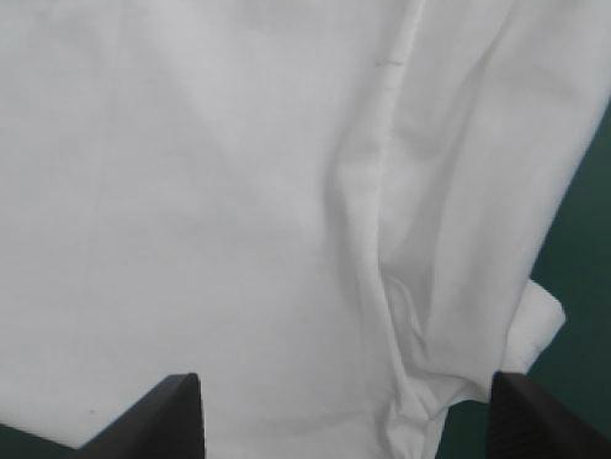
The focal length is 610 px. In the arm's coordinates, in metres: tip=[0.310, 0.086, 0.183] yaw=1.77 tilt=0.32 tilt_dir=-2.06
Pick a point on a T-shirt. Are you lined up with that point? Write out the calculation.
T-shirt: at (287, 195)
Where the gripper would land: (399, 316)
Error right in the image ≈ -0.045 m
Error up in the image ≈ 0.038 m
Image right, in the arm's axes = (cos(yaw), sin(yaw)) = (cos(1.77), sin(1.77)) = (-0.198, 0.980)
Image up, in the arm's axes = (-sin(yaw), cos(yaw)) = (-0.980, -0.198)
Move = error right * image right + error up * image up = -0.045 * (-0.198, 0.980) + 0.038 * (-0.980, -0.198) = (-0.028, -0.052) m
Target = tip + move = (0.310, 0.086) + (-0.028, -0.052) = (0.282, 0.034) m
Distance to move = sqrt((-0.028)^2 + (-0.052)^2) = 0.059 m
Lined up (within 0.02 m)? 0.059 >= 0.02, so no
